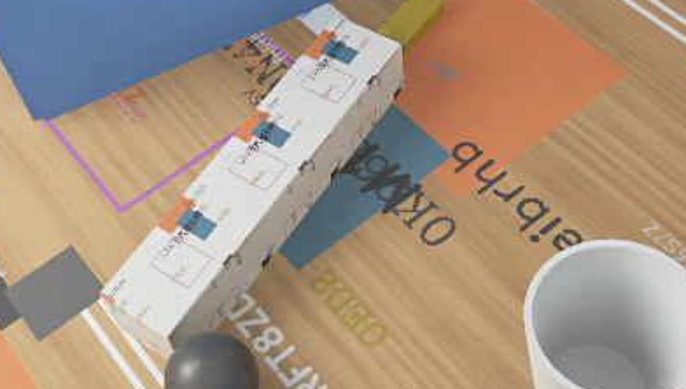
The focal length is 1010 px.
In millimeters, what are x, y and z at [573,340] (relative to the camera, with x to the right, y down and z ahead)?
(105, 67, 472)

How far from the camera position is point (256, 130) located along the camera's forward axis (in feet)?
1.686

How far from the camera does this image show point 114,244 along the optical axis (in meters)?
0.529

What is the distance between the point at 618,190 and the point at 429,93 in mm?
114

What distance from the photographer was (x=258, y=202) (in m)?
0.490

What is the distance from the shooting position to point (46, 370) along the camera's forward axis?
492 mm

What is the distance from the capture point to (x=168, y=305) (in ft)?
1.518

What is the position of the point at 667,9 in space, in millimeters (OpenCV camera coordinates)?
(184, -105, 587)

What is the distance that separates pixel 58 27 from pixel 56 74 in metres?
0.034

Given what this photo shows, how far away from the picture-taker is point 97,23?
538mm

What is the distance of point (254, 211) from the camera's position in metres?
0.487

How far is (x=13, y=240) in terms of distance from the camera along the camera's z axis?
534mm
